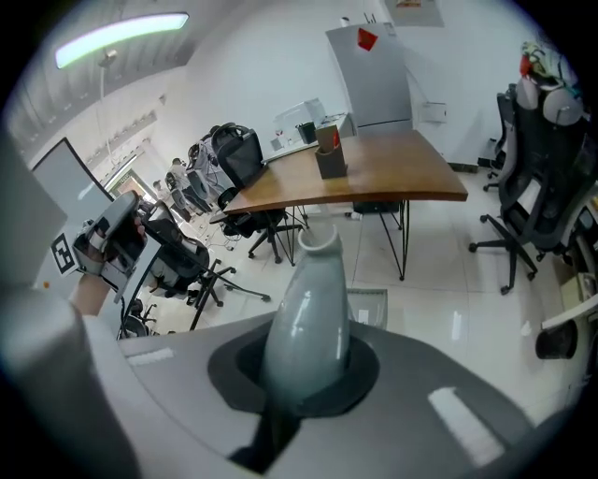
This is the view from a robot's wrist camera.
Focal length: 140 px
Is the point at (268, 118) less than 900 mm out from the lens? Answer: no
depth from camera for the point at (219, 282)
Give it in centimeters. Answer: roughly 148.5 cm
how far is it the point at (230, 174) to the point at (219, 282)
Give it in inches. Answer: roughly 50.4 in
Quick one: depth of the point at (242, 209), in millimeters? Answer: roughly 637 mm
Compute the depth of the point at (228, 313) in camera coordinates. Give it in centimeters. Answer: roughly 117.1 cm
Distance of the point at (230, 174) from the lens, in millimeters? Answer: roughly 730 mm
